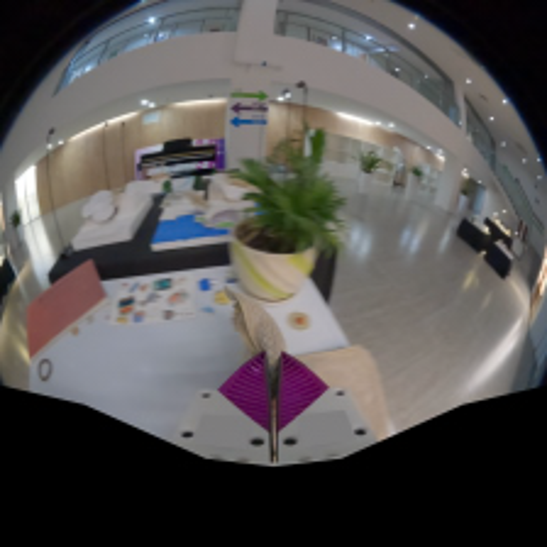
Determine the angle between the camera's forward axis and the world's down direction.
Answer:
Approx. 52 deg
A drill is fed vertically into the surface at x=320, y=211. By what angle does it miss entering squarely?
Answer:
Approx. 81 deg
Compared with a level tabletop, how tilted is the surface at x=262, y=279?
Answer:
Approx. 83 deg
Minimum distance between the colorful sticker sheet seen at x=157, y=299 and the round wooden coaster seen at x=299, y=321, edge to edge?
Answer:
Approx. 20.3 cm
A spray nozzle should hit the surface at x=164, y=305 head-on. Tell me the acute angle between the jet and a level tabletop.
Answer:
Approx. 90 deg
